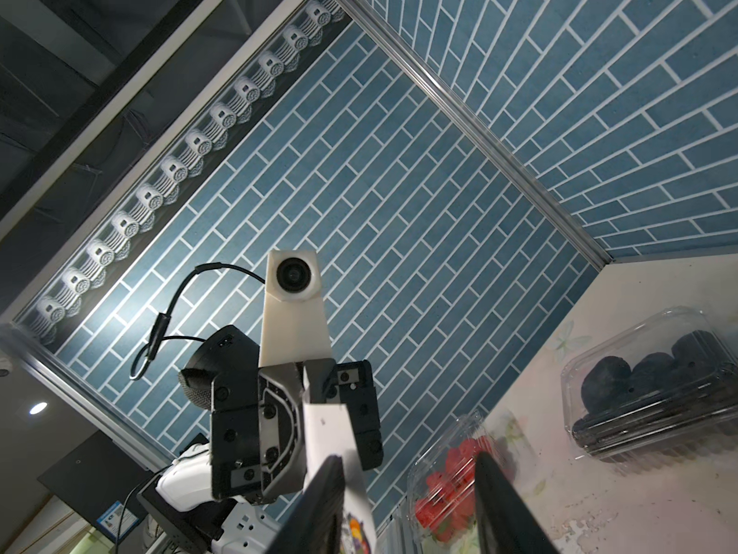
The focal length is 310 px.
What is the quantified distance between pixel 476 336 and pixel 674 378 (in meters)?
0.454

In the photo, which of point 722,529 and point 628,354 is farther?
point 628,354

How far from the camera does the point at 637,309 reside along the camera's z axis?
53.0cm

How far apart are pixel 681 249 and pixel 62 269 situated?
1287 mm

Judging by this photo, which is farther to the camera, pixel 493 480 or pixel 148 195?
pixel 148 195

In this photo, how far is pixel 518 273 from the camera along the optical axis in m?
0.757

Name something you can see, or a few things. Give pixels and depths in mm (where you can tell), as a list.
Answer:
- white sticker sheet (332, 431)
- black-berry box (662, 383): 315 mm
- strawberry box (451, 474): 518 mm

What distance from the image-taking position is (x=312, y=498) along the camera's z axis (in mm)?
74

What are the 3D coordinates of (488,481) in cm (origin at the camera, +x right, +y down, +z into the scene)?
(3.0, 4.7, 7.3)

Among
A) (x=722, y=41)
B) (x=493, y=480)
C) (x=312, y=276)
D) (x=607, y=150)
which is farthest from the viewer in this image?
(x=607, y=150)

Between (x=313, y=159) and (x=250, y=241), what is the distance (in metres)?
0.230

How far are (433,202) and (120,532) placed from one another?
102.7 cm

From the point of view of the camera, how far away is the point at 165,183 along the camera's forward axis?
2.456 ft

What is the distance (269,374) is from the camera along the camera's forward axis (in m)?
0.194

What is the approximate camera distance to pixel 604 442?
0.347 m

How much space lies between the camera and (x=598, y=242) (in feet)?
2.346

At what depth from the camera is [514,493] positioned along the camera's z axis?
69mm

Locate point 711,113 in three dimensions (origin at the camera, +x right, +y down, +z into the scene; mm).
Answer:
(453, -203, 372)
